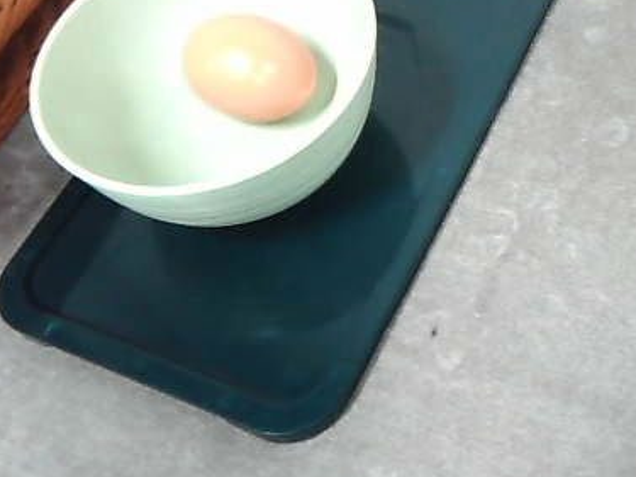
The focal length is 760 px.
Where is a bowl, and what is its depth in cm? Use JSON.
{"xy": [119, 117], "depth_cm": 32.6}
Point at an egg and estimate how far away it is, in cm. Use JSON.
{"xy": [246, 63], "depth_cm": 31.3}
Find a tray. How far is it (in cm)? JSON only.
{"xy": [255, 321], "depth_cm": 30.5}
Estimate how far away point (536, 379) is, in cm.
28.5
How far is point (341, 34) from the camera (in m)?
0.319
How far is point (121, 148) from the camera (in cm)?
31.9
